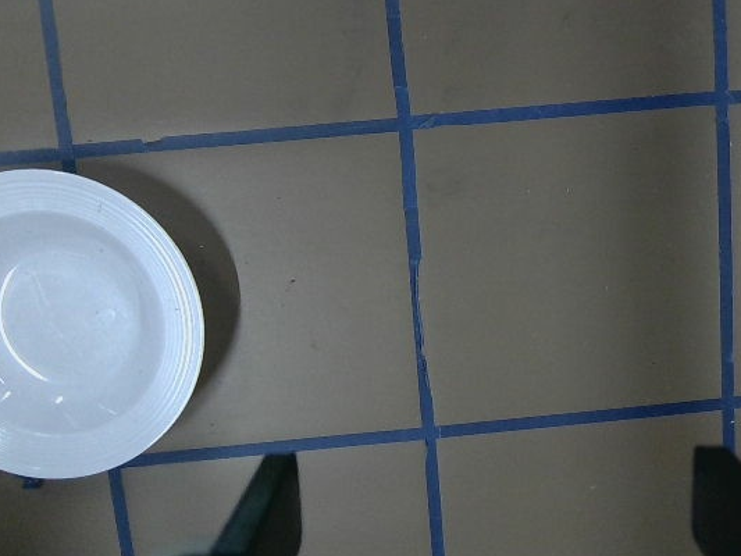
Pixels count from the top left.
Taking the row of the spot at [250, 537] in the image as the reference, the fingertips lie above it.
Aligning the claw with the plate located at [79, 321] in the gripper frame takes 282 millimetres left and 44 millimetres down.
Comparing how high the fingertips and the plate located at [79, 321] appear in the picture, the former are lower.
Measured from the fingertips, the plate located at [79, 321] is 423 millimetres away.
